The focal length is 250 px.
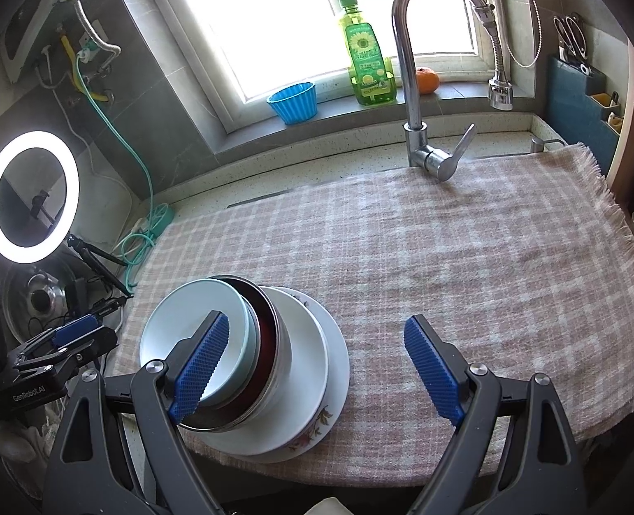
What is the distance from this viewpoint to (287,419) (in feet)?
0.594

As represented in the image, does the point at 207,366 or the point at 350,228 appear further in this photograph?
the point at 350,228

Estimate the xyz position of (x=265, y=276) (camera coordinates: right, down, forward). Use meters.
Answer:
(-0.070, 0.026, 0.343)

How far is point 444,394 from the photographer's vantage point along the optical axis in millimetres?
70

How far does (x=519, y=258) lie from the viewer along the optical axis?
236 millimetres

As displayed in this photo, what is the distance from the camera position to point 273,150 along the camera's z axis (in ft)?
1.745

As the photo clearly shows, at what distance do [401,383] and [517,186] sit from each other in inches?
13.08

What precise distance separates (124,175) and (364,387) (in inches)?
32.90

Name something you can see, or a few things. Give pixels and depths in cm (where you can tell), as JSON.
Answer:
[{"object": "faucet", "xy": [412, 94], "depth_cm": 28.1}, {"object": "ring light", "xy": [30, 193]}]

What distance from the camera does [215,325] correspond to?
10.7 cm

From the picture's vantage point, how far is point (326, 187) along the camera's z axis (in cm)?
42.1

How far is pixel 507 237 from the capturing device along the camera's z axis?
0.843 ft

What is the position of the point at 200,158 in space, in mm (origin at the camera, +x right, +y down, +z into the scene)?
(-293, -247, 558)

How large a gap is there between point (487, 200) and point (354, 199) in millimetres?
206

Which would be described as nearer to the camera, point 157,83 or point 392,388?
point 392,388

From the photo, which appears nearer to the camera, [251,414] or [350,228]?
[251,414]

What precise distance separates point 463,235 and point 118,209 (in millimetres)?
858

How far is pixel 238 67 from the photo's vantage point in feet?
1.599
